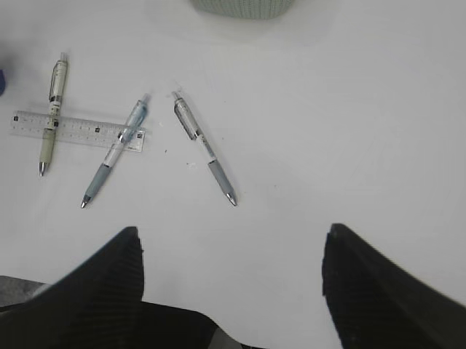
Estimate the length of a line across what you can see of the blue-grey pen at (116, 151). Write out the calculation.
True size ≈ 15.0 cm
Endpoints: (83, 207), (149, 96)
Size in the image = √((149 − 83)² + (207 − 96)²) = 129 px
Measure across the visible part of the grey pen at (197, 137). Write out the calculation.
True size ≈ 14.9 cm
Endpoints: (172, 94), (237, 204)
Size in the image = √((237 − 172)² + (204 − 94)²) = 128 px
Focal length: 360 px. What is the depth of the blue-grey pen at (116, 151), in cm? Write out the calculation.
Depth = focal length × true size / size in the image = 360 × 15.0 / 129 = 41.9 cm
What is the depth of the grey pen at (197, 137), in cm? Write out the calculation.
Depth = focal length × true size / size in the image = 360 × 14.9 / 128 = 41.9 cm
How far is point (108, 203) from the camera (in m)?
0.41
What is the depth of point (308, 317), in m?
0.38
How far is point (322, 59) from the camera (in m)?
0.41
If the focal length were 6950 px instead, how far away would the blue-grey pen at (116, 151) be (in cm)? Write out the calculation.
Depth = focal length × true size / size in the image = 6950 × 15.0 / 129 = 808.1 cm
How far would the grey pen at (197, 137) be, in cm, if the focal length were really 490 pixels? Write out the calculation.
Depth = focal length × true size / size in the image = 490 × 14.9 / 128 = 57.0 cm
